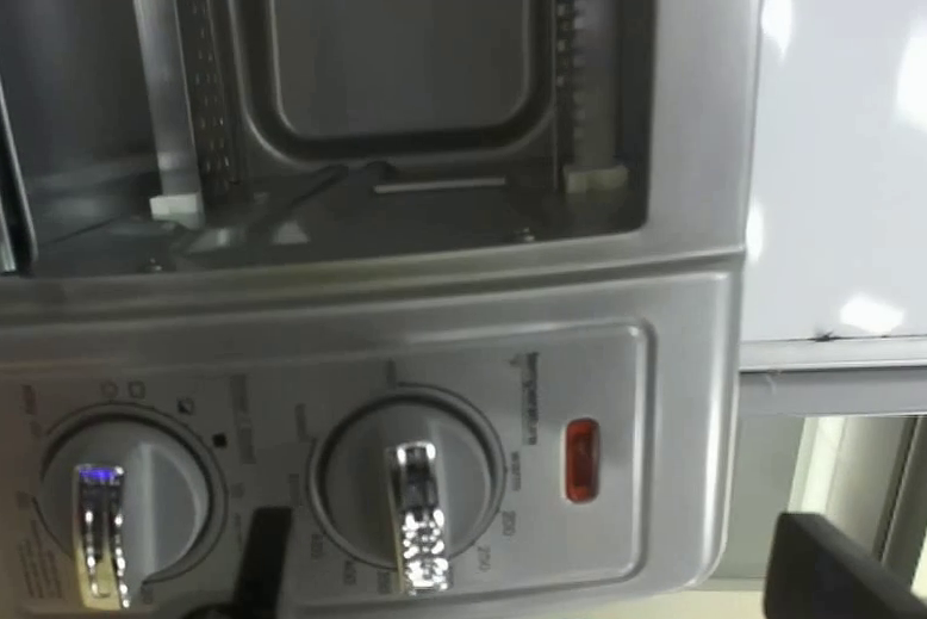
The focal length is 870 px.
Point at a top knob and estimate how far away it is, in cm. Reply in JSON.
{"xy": [416, 501], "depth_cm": 16.7}
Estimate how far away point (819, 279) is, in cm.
50.4
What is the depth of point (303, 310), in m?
0.172
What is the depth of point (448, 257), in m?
0.172
